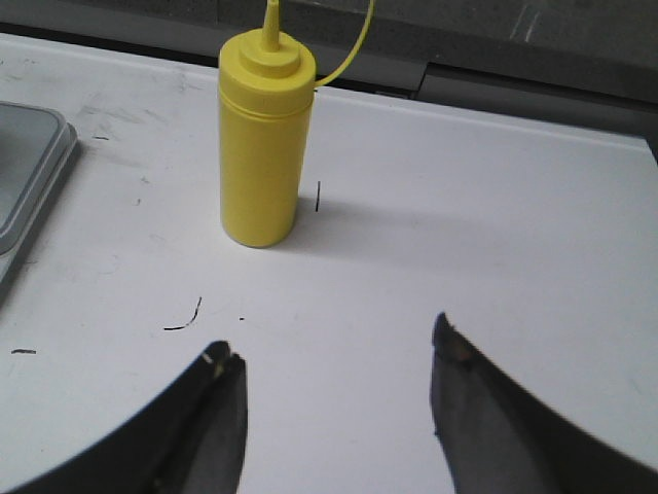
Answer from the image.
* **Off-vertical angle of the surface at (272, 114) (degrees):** 4
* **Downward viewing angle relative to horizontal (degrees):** 53
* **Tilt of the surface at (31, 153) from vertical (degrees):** 88
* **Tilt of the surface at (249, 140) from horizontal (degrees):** 89
